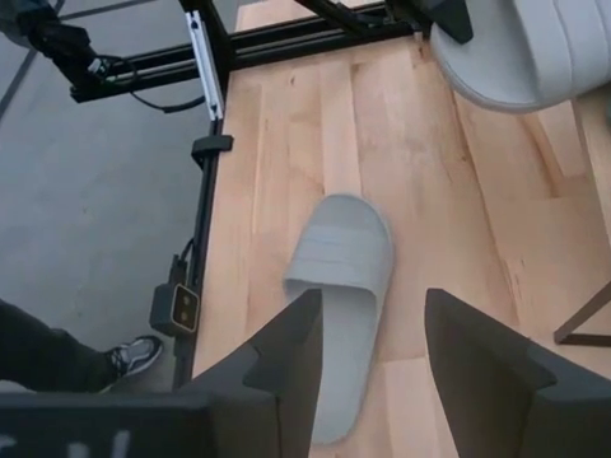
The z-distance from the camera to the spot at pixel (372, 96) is 0.584 m.
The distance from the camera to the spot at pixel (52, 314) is 1.543 m.
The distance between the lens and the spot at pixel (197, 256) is 0.520 m.
